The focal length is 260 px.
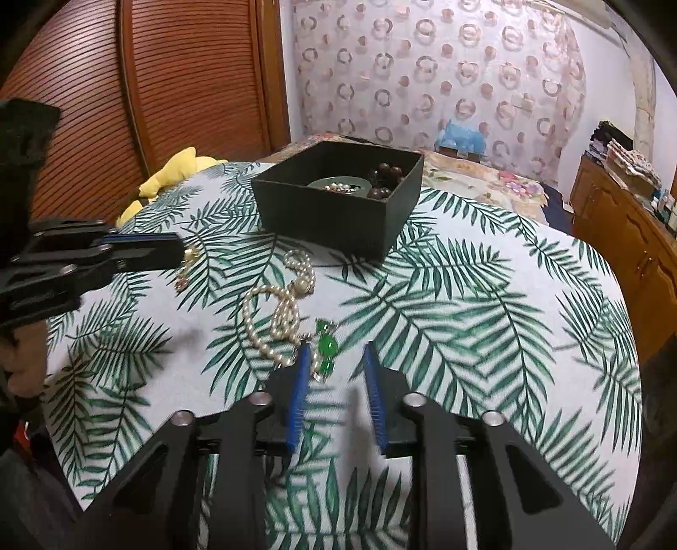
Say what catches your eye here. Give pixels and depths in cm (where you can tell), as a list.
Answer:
- yellow soft toy (178,174): 59.2 cm
- pearl necklace (275,317)

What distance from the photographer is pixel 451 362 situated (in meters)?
0.15

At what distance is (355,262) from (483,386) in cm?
13.6

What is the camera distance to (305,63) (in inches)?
62.84

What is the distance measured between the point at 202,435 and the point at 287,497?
2.92 inches

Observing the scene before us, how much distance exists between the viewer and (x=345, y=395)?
13.8cm

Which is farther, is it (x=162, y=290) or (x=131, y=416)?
(x=162, y=290)

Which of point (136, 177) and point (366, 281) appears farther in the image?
point (136, 177)

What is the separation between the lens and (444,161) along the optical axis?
112.5cm

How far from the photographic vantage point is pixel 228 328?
174mm

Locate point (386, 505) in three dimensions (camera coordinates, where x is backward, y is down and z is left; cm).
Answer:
(-9.3, 10.9, -2.4)

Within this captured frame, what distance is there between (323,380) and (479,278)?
0.482ft

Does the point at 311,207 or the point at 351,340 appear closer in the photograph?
the point at 351,340

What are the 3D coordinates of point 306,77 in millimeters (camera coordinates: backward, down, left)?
(-1696, -1777, 263)

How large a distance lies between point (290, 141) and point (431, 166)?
1.63m

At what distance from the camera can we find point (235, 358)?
15.7cm

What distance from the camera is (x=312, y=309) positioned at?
0.18m

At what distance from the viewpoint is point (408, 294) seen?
0.609ft
